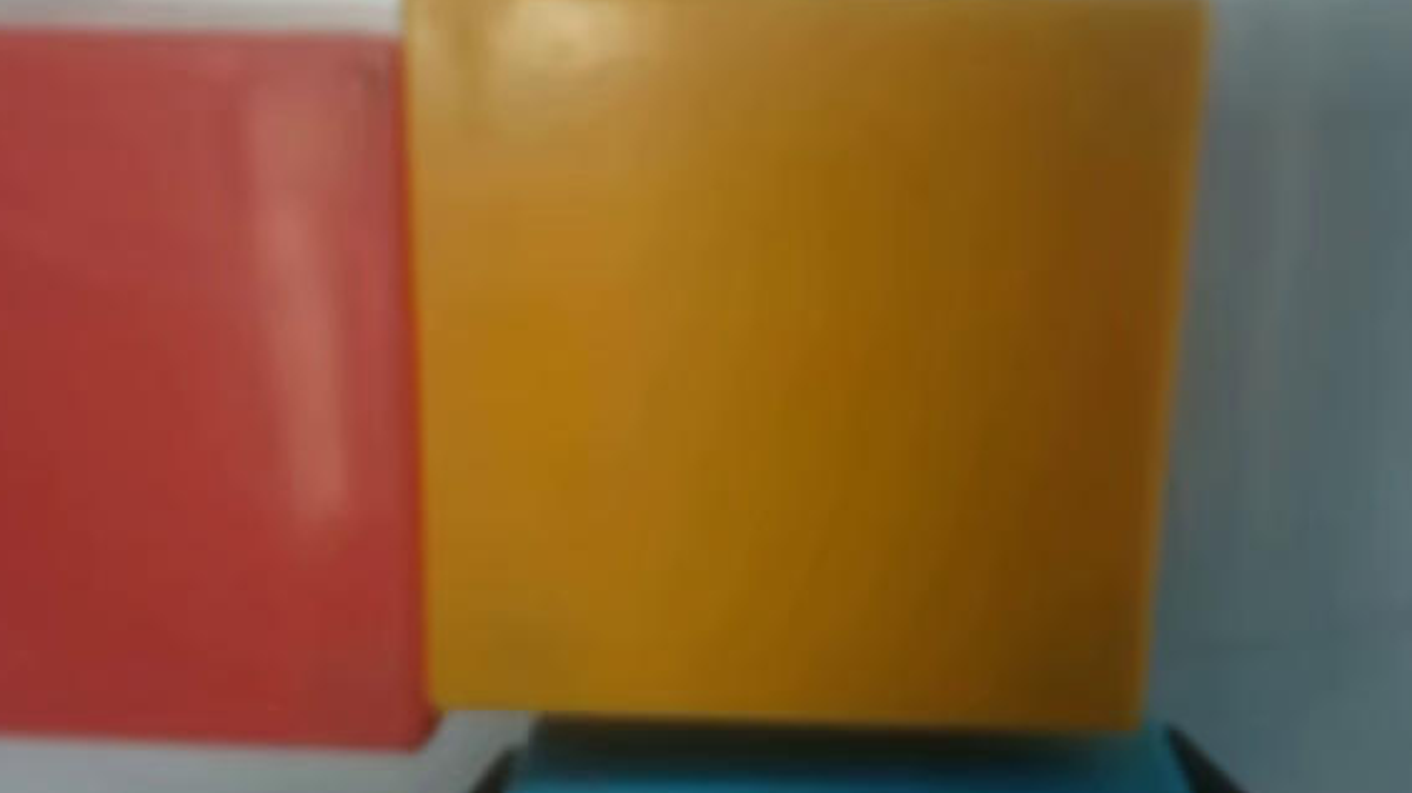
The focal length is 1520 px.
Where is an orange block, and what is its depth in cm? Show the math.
Location: (799, 273)
Opposite edges: (421, 340), (1169, 364)
Size in pixels = √((1169 - 421)² + (364 - 340)²) = 748 px
Physical size ≈ 4.0 cm
Distance from the camera = focal length × physical size / size in pixels = 1520 × 4.0 / 748 = 8.1 cm
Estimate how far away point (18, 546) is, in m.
0.088
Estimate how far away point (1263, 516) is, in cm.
12.5
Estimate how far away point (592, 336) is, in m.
0.081
